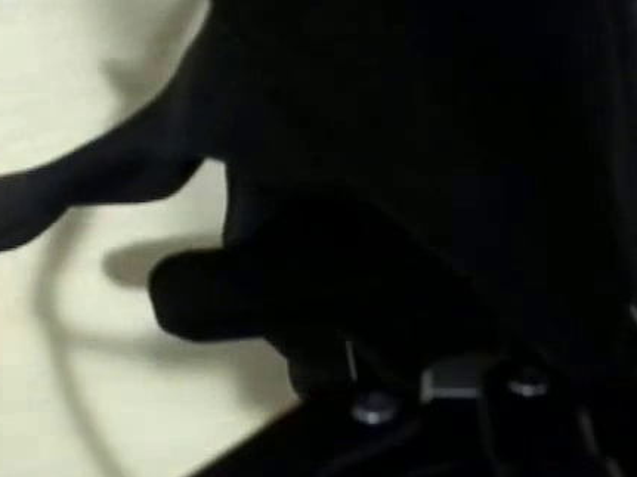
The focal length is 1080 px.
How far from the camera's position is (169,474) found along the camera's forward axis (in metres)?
0.401

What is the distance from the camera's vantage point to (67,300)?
38.4 centimetres

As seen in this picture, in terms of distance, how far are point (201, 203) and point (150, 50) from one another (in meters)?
0.053

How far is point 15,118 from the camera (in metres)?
0.365

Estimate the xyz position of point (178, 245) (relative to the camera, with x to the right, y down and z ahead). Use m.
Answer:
(-0.048, 0.002, 0.375)

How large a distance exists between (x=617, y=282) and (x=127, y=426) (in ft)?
0.955

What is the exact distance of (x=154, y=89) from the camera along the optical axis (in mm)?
358

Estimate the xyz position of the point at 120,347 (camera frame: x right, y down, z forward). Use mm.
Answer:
(-70, 39, 387)

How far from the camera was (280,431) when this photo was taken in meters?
0.117

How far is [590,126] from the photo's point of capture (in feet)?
0.434

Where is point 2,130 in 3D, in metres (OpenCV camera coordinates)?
(-0.105, -0.036, 0.367)

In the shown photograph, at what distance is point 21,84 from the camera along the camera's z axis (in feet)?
1.187

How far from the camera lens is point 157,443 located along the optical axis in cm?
39.8

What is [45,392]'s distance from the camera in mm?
395
